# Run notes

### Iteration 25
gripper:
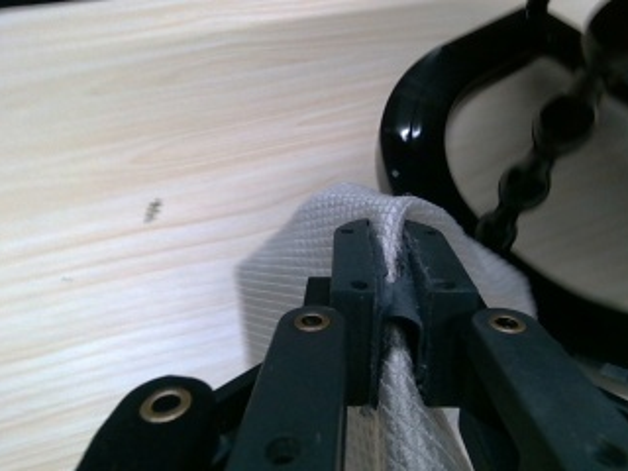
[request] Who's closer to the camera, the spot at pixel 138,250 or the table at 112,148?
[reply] spot at pixel 138,250
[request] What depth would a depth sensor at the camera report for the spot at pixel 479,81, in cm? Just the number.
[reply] 27.8
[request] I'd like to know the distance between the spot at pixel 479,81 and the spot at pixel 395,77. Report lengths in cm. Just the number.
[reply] 5.7
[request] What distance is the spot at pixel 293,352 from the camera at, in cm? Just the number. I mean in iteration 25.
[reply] 6.6

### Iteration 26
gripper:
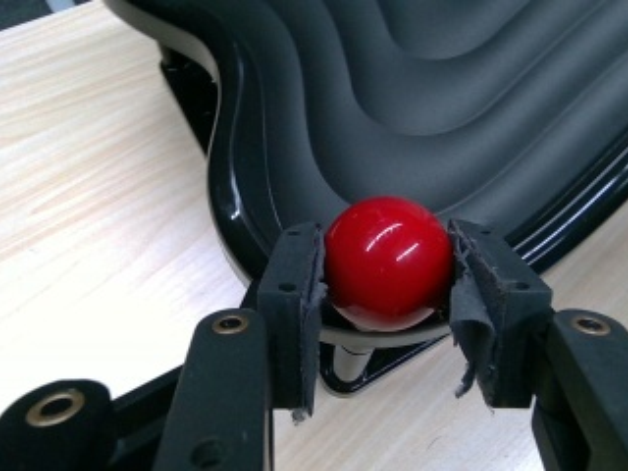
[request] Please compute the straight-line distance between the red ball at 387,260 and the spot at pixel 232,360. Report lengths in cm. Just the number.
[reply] 4.1
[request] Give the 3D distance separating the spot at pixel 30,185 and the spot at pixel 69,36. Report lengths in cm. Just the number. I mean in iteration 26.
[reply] 14.4
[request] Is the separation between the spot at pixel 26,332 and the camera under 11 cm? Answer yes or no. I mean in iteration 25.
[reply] no
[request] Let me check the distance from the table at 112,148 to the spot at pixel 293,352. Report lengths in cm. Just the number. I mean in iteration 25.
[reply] 23.6
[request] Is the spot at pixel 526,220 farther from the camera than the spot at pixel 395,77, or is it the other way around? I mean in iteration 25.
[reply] spot at pixel 395,77
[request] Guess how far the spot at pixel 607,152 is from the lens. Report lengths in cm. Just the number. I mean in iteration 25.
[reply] 25.3
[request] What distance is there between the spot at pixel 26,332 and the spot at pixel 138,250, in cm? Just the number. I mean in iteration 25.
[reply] 5.8
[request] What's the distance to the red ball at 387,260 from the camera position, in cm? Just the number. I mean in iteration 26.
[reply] 9.0
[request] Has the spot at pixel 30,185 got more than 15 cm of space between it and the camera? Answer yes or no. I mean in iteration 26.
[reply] yes
